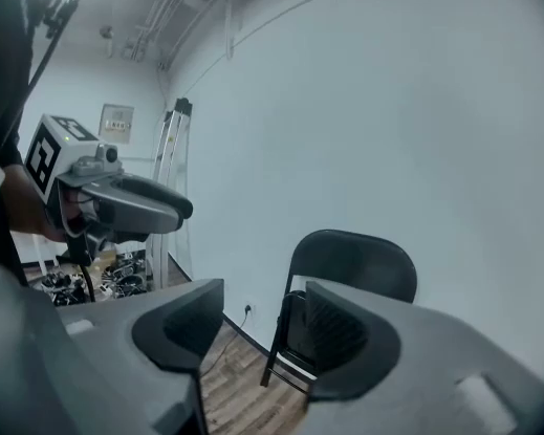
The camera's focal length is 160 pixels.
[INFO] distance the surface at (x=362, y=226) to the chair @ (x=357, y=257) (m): 0.10
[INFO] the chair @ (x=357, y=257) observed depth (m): 0.49
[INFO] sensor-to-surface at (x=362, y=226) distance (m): 0.48
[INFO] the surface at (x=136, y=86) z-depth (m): 1.62
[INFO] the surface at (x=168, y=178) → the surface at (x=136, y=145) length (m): 1.56
